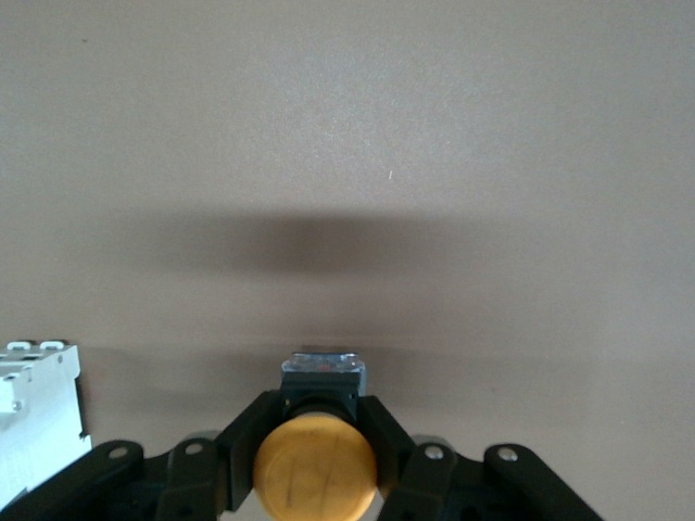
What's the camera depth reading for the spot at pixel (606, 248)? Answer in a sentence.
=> The range from the camera to the spot at pixel (606, 248) is 20.8 cm.
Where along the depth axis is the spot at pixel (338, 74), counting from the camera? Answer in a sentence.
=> Relative to the camera, the spot at pixel (338, 74) sits at a depth of 19.4 cm.
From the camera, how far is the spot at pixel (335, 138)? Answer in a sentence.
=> From the viewpoint of this photo, the spot at pixel (335, 138) is 19.9 cm away.
